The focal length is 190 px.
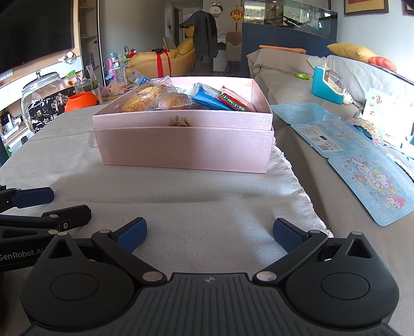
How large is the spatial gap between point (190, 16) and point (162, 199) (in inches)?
77.91

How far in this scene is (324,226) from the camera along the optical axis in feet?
0.478

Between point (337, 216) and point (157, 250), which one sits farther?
point (337, 216)

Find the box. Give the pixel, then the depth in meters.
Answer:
[184, 147], 0.192 meters

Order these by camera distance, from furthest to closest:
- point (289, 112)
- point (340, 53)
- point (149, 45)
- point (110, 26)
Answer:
point (149, 45)
point (110, 26)
point (340, 53)
point (289, 112)

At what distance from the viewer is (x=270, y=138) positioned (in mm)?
175

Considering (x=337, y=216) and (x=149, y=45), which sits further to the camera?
(x=149, y=45)

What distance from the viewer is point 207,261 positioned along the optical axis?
0.127m

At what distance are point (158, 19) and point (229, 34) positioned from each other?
9.034 ft

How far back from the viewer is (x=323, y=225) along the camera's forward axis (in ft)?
0.477

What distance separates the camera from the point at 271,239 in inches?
5.47

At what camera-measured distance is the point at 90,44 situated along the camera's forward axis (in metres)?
1.846

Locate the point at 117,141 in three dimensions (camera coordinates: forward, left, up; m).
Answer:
(0.196, 0.102, 0.036)

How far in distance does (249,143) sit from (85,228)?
168 mm

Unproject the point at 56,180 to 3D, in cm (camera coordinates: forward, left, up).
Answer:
(19.4, 20.2, -0.7)

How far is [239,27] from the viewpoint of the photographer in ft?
12.650

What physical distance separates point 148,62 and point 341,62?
1.652m

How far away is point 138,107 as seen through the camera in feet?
0.717
